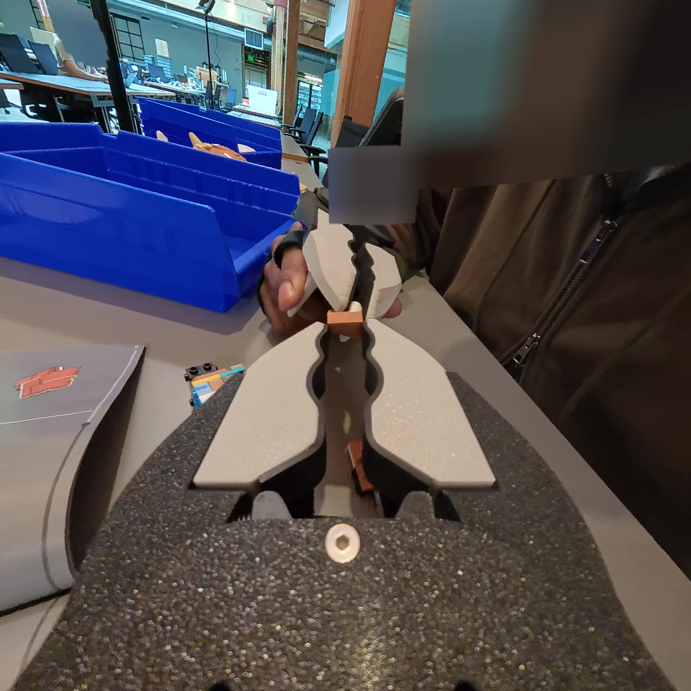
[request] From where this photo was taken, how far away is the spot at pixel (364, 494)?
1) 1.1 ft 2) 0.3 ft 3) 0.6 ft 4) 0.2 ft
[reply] 3
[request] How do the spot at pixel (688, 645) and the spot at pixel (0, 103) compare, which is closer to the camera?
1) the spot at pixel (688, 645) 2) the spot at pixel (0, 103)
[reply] 1
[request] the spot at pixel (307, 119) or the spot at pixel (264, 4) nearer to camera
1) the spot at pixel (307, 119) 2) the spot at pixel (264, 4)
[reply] 1
